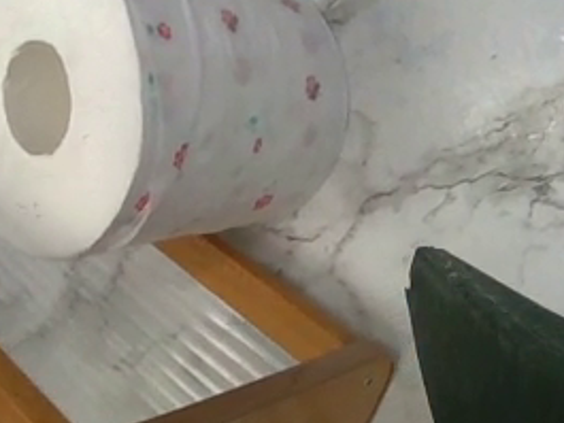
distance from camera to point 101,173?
About 25.9 cm from the camera.
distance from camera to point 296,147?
About 31.5 cm from the camera.
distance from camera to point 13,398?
About 22.5 cm from the camera.
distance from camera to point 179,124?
About 26.0 cm from the camera.
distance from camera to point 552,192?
About 29.4 cm from the camera.
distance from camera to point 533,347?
About 9.9 cm from the camera.
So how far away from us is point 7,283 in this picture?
Its depth is about 48.2 cm.
